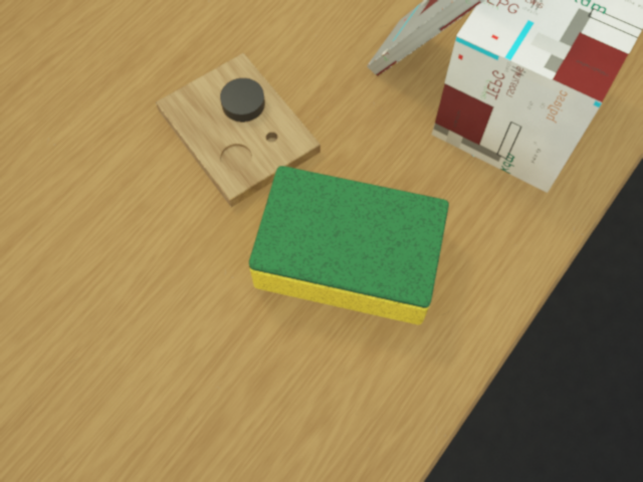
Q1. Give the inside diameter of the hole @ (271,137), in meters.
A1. approximately 0.008 m

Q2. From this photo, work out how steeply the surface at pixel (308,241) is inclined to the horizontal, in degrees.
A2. approximately 0 degrees

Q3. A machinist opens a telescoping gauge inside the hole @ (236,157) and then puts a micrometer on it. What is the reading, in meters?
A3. approximately 0.020 m

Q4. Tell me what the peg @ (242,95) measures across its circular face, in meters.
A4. approximately 0.029 m

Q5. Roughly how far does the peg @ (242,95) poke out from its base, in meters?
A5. approximately 0.009 m

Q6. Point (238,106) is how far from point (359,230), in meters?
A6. approximately 0.123 m

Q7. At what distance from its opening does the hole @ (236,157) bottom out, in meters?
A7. approximately 0.003 m

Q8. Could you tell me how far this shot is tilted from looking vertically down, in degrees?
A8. approximately 24 degrees

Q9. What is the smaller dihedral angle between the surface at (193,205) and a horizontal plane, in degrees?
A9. approximately 0 degrees

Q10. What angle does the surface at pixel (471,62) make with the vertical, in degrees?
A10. approximately 0 degrees

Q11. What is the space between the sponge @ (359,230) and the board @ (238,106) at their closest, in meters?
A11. approximately 0.011 m

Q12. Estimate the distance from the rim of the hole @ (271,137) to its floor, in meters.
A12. approximately 0.007 m

